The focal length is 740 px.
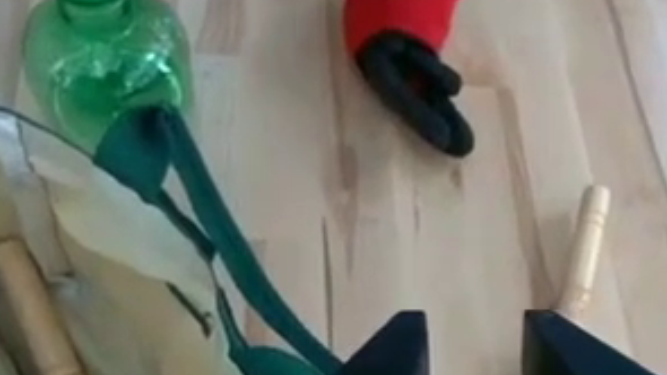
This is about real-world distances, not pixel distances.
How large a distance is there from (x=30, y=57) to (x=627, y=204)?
1.176ft

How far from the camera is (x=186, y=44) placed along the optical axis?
1.457ft

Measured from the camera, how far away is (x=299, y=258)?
0.42 meters

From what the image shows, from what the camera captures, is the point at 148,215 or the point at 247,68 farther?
the point at 247,68

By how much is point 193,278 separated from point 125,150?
0.05 meters

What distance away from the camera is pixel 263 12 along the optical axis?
1.642 feet

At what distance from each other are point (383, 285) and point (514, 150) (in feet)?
0.42

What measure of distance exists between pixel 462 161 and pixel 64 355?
0.817ft

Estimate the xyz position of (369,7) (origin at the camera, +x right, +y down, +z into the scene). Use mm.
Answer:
(23, -107, 449)

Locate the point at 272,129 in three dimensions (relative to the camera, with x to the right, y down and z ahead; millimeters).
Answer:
(-36, -35, 457)

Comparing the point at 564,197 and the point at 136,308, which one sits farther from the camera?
the point at 564,197

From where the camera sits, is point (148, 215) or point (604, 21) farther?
point (604, 21)

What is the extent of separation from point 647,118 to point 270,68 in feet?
0.84

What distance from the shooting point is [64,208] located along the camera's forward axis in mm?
302

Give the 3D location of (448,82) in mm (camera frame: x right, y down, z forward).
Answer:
(70, -63, 440)

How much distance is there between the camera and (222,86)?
1.537ft

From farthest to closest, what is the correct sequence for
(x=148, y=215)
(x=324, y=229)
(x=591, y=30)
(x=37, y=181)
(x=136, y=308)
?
(x=591, y=30), (x=324, y=229), (x=136, y=308), (x=37, y=181), (x=148, y=215)

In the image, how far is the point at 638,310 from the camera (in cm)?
42.1

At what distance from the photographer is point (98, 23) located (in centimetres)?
38.8

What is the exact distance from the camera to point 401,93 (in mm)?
441

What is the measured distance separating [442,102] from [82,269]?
8.58 inches

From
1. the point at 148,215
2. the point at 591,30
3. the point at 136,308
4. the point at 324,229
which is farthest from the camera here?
the point at 591,30

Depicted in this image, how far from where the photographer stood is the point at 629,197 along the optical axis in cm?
45.8
